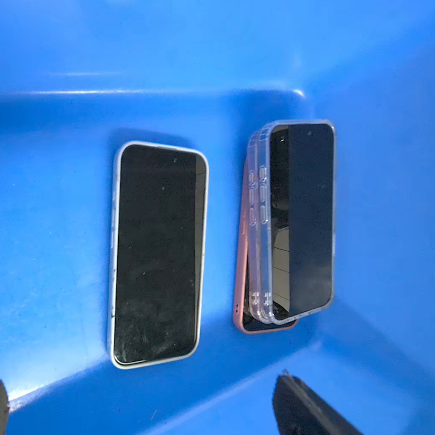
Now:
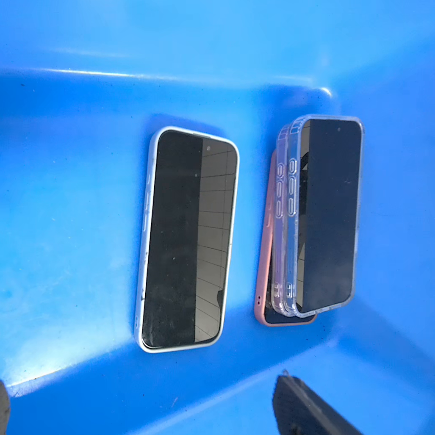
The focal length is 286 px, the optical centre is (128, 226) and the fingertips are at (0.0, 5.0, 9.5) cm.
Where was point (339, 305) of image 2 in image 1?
[320, 309]
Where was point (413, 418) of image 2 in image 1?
[396, 422]
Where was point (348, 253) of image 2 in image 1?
[327, 256]
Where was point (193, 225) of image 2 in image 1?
[162, 239]
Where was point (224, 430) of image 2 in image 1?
out of view
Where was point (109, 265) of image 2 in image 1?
[77, 284]
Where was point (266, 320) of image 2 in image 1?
[245, 328]
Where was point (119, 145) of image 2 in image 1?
[82, 163]
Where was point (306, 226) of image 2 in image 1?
[286, 229]
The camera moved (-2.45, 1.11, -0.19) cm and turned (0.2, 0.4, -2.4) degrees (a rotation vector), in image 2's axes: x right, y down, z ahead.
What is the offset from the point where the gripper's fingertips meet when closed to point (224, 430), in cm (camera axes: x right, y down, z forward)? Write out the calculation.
Match in image 1: out of view, so can't triangulate
Depth ≈ 22.7 cm
Right of the camera ≈ 7.6 cm
Down from the camera ≈ 15.2 cm
Offset = (right, down, depth) - fingertips = (7.6, 15.2, 22.7) - (0.0, 5.0, 9.5) = (7.6, 10.2, 13.2) cm
Between the fingers? no
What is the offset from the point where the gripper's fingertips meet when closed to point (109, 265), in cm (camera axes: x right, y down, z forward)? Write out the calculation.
Match in image 1: (77, 284)
Lens distortion: small
With the camera's turn undone = (77, 284) rotated by (-0.2, -0.4, 2.4) degrees = (72, 283)
Parallax in x = 72 - 109 = -37 px
Pixels from centre = 72 - 128 = -56 px
Depth = (focal length * move right - pixels from centre * move ahead) / parallax = (286 * (-2.45) - (-56) * (-0.19)) / (-37) = (-700.7 - 10.64) / (-37) = -711.34 / (-37) = 19.2 cm
Right of the camera = (x - centre x) * depth / focal length = (109 - 128) * 19.2 / 286 = -1.3 cm
Down from the camera = (y - centre y) * depth / focal length = (265 - 226) * 19.2 / 286 = 2.6 cm
Offset = (right, down, depth) - fingertips = (-1.3, 2.6, 19.2) - (0.0, 5.0, 9.5) = (-1.3, -2.4, 9.7) cm
Between the fingers? no
